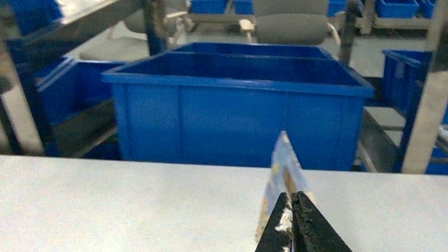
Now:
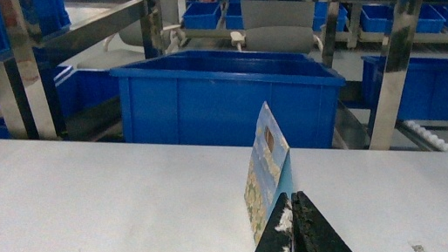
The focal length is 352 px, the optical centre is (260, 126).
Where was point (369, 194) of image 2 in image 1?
[405, 234]
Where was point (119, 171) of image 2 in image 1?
[110, 198]
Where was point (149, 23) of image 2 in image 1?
[152, 12]
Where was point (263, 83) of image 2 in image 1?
[278, 92]
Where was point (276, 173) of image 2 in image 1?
hidden
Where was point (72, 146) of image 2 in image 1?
[59, 163]
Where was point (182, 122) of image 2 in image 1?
[185, 135]
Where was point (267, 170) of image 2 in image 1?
hidden
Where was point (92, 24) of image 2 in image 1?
[89, 16]
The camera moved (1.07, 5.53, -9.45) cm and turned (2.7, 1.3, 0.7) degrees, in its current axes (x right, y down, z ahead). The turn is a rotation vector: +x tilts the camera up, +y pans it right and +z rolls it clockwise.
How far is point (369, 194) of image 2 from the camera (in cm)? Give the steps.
In image 1: (405, 234)
Lens distortion: small
Corrected for the turn = (405, 234) rotated by (-2.7, -1.3, -0.7) degrees = (399, 250)
Disparity in y = 250 − 194 = 56 px
Pixels from centre = 250 − 126 = 124 px
Depth = (focal length × move down − pixels from centre × move ahead) / disparity = (352 × 5.53 − 124 × (-9.45)) / 56 = (1946.56 − (-1171.8)) / 56 = 3118.36 / 56 = 55.7 cm
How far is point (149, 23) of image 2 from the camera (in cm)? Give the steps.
In image 1: (152, 12)
Lens distortion: small
Corrected for the turn = (152, 12) rotated by (-2.7, -1.3, -0.7) degrees = (143, 31)
Disparity in y = 31 − 23 = 8 px, too small to triangulate
Estimated depth ≈ 124.8 cm
